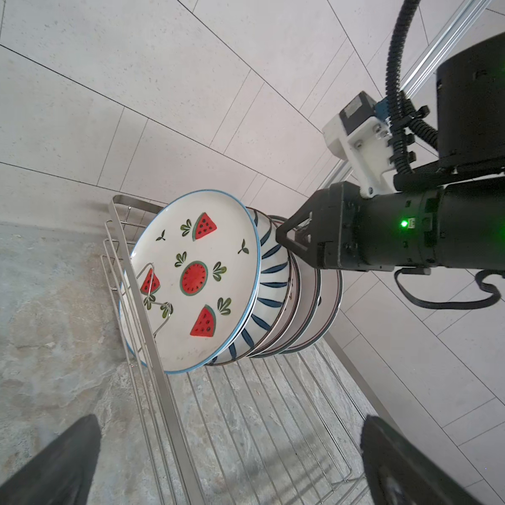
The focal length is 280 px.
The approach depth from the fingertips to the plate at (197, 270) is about 0.24 m.
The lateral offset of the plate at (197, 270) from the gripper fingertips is 0.04 m left.
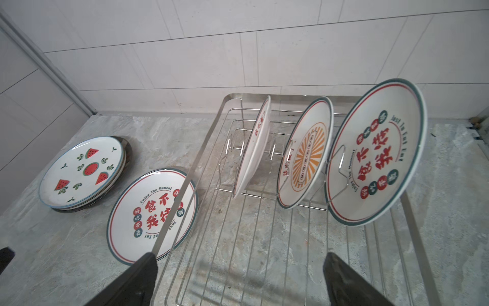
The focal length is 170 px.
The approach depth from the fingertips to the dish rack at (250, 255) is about 0.15 m.
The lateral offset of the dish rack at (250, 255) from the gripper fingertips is 0.03 m right.
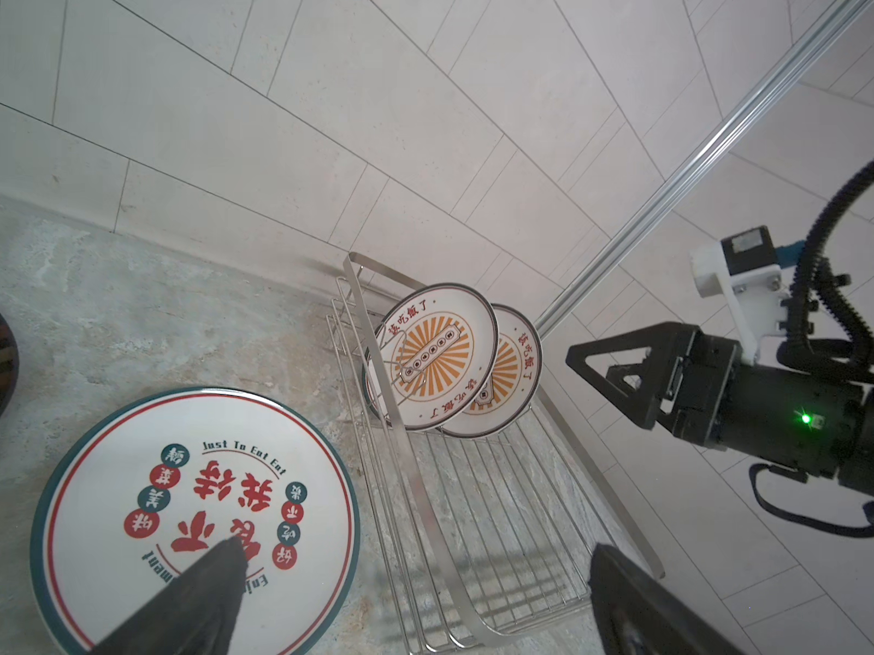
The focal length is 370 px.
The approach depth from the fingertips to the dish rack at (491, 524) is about 0.25 m.
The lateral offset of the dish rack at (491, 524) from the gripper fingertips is 0.09 m right.
